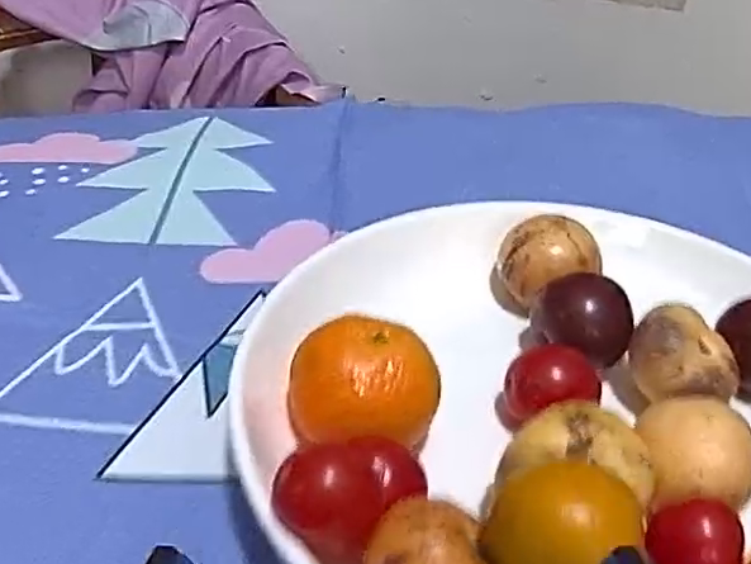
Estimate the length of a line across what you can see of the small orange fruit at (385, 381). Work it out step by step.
True size: about 4.5 cm
Opposite edges: (289, 376), (440, 385)
Apparent size = sqrt((440 - 289)^2 + (385 - 376)^2) = 151 px
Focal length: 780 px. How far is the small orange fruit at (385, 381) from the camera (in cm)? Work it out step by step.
Distance = focal length * true size / apparent size = 780 * 4.5 / 151 = 23.2 cm
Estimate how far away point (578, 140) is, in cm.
47.5
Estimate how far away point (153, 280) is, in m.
0.33
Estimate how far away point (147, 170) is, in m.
0.40
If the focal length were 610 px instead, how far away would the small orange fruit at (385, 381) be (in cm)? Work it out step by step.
Distance = focal length * true size / apparent size = 610 * 4.5 / 151 = 18.2 cm
